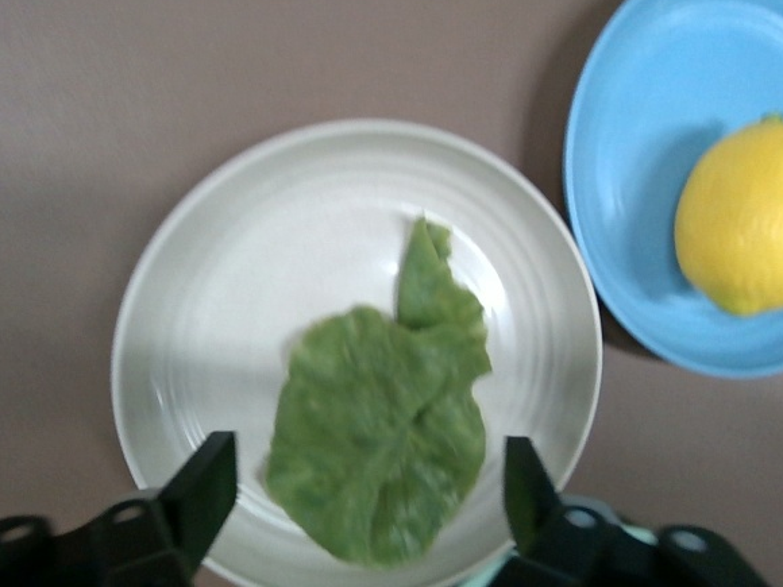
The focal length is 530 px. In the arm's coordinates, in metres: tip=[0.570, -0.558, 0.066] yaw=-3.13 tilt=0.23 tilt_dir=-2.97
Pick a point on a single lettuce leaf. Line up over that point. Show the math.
Single lettuce leaf: pixel (380, 440)
Going straight down, the gripper lands at: (349, 411)
Gap right in the picture ≈ 0.012 m
Gap up in the picture ≈ -0.013 m
Picture right, in the arm's axes = (cos(yaw), sin(yaw)) = (cos(-3.13), sin(-3.13)) = (-1.000, -0.012)
Picture up, in the arm's axes = (-sin(yaw), cos(yaw)) = (0.012, -1.000)
Move = gap right × picture right + gap up × picture up = 0.012 × (-1.000, -0.012) + (-0.013) × (0.012, -1.000) = (-0.012, 0.013) m
New position = tip + move = (0.570, -0.558) + (-0.012, 0.013) = (0.558, -0.545) m
Distance to move = √((-0.012)² + 0.013²) = 0.018 m
Already lined up (within 0.02 m)? 0.018 < 0.02, so yes
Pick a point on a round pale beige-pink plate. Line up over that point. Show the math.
Round pale beige-pink plate: pixel (238, 263)
Going straight down, the gripper lands at: (349, 411)
Gap right in the picture ≈ -0.043 m
Gap up in the picture ≈ 0.063 m
Picture right, in the arm's axes = (cos(yaw), sin(yaw)) = (cos(-3.13), sin(-3.13)) = (-1.000, -0.012)
Picture up, in the arm's axes = (-sin(yaw), cos(yaw)) = (0.012, -1.000)
Move = gap right × picture right + gap up × picture up = -0.043 × (-1.000, -0.012) + 0.063 × (0.012, -1.000) = (0.044, -0.062) m
New position = tip + move = (0.570, -0.558) + (0.044, -0.062) = (0.614, -0.620) m
Distance to move = √(0.044² + (-0.062)²) = 0.076 m
Already lined up (within 0.02 m)? 0.076 ≥ 0.02, so no
